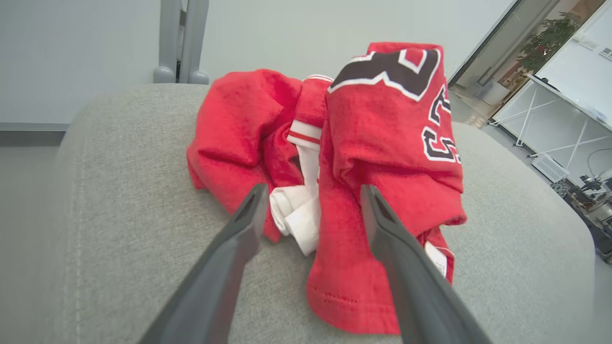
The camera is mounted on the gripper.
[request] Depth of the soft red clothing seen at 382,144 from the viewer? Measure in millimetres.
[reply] 122 mm
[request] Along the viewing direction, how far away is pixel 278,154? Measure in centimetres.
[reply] 16.2 cm
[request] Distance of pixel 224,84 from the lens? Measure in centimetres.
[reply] 15.8 cm
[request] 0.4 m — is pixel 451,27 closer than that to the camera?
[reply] nope
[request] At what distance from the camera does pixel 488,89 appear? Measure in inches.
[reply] 144.7 in
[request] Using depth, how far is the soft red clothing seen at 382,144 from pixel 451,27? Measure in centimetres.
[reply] 90.0 cm
